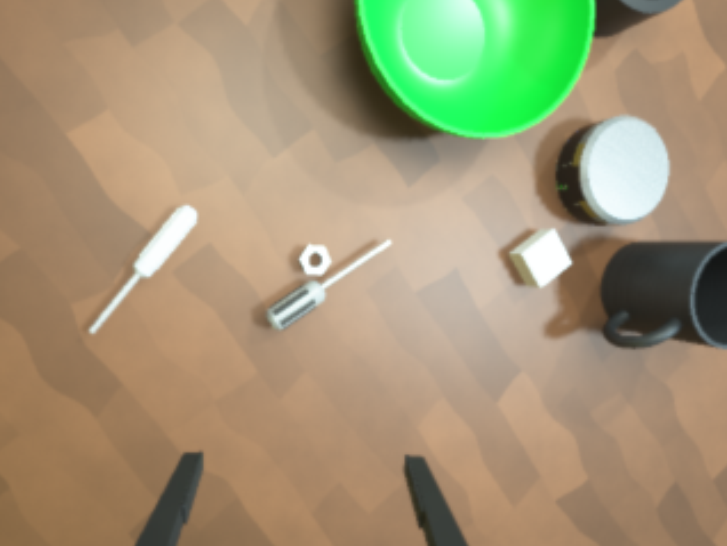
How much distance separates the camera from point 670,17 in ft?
1.606

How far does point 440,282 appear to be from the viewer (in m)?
0.421

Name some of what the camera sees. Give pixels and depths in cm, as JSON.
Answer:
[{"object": "nut", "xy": [321, 266], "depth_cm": 37.4}, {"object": "can", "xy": [611, 172], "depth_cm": 43.1}, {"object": "screwdriver", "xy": [154, 254], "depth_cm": 32.7}, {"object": "mug", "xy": [666, 293], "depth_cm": 42.1}, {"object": "block", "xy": [540, 259], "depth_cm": 43.2}]

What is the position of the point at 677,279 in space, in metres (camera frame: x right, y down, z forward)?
(0.227, 0.007, 0.415)

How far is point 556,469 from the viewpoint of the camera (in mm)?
473

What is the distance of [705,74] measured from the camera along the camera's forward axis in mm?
507

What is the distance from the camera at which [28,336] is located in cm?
31.3

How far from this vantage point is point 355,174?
391 mm

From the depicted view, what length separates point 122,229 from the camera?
331 mm

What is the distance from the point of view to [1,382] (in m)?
0.308
